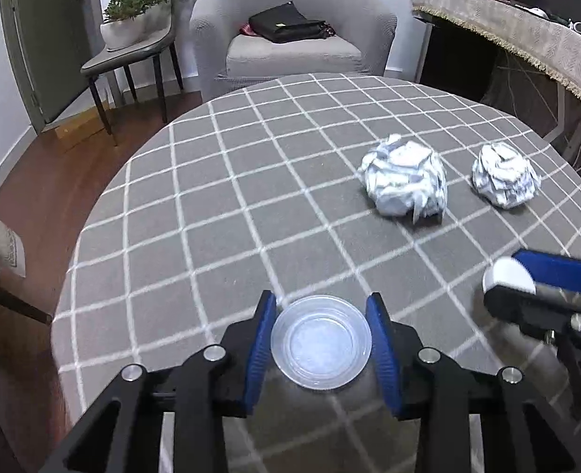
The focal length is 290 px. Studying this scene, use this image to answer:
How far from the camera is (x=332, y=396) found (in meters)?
0.11

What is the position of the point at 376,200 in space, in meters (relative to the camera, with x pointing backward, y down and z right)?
(-0.159, -0.021, 0.049)

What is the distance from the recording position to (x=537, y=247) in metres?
0.15

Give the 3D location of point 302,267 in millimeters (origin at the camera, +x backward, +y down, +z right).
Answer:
(-149, 16, 6)

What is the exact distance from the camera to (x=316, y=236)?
16.2 centimetres

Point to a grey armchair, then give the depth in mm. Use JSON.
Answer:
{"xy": [293, 38], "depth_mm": 904}

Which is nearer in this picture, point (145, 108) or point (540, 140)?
point (540, 140)

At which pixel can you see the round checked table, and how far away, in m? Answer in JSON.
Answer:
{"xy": [239, 207], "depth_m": 0.176}

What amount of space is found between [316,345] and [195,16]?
97.4 cm

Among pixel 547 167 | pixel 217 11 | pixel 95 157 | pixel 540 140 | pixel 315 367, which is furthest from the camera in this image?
pixel 95 157

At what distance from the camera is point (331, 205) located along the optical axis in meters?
0.17

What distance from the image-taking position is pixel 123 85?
1344mm

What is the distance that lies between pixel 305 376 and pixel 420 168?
125mm

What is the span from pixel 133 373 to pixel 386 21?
3.448 feet

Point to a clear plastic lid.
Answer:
(321, 341)

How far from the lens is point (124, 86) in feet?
4.43

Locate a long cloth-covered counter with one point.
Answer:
(556, 52)

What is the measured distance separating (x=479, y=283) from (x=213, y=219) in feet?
0.53

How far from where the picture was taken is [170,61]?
4.155ft

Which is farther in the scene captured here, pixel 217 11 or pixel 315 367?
pixel 217 11

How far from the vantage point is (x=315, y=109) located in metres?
0.25
